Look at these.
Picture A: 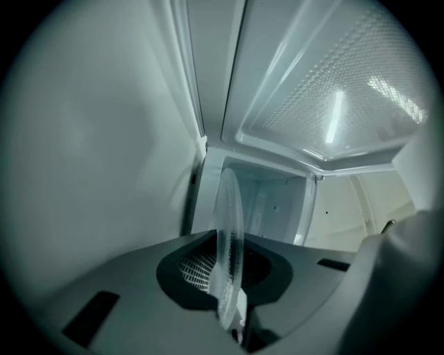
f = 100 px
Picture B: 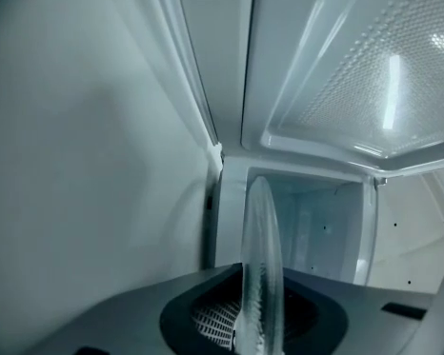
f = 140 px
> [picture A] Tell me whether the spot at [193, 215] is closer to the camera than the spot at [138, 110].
No
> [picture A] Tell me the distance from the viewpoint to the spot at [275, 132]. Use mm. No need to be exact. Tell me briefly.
98 millimetres from the camera.
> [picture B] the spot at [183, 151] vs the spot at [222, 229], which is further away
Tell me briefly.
The spot at [222, 229] is further.
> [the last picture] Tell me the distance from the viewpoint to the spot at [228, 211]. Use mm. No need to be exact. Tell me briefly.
Around 148 millimetres.
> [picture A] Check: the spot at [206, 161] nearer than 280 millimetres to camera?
Yes
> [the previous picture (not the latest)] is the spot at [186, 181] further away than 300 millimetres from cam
No
